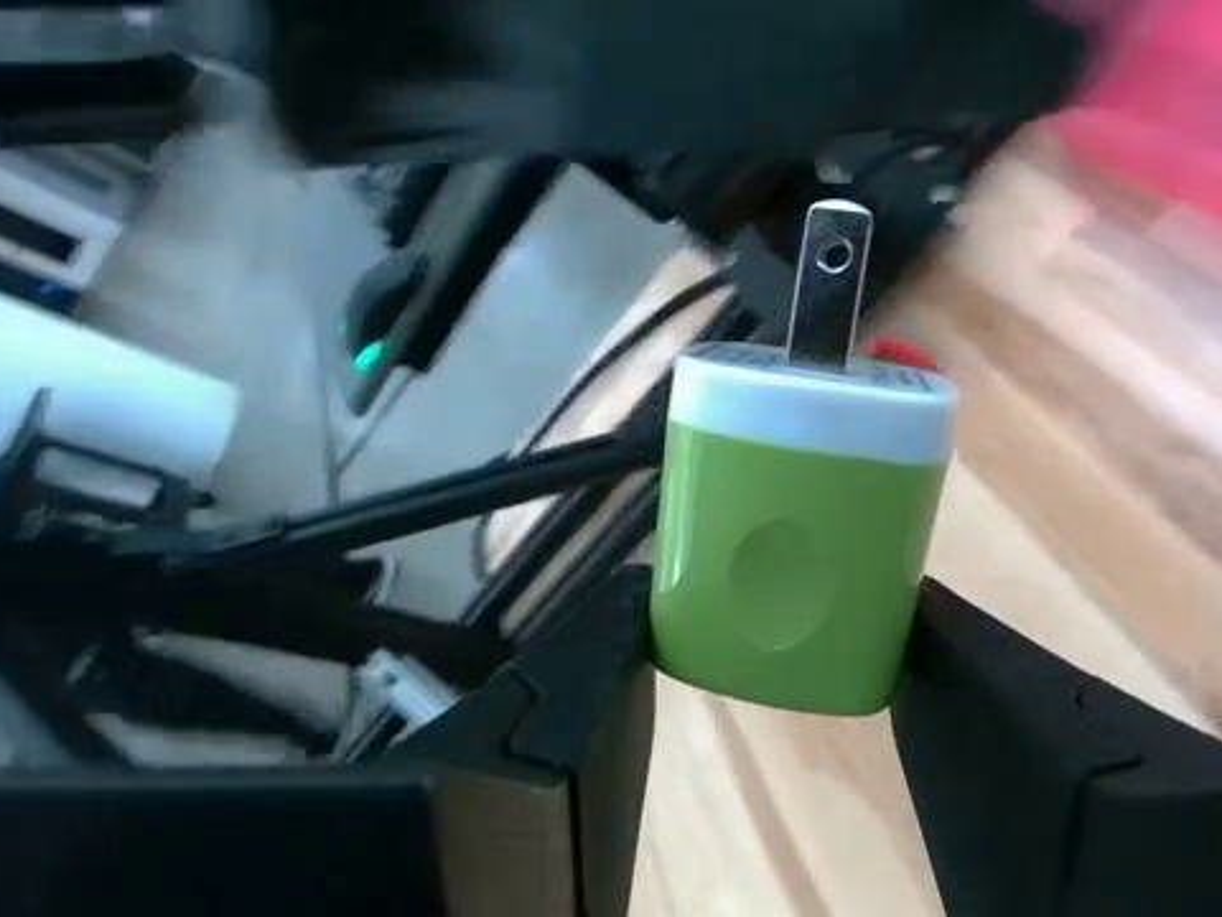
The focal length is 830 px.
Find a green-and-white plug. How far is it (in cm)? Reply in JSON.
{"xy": [800, 520], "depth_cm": 8.4}
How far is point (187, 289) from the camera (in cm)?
465.5
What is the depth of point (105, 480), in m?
3.63
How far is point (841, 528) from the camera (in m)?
0.08
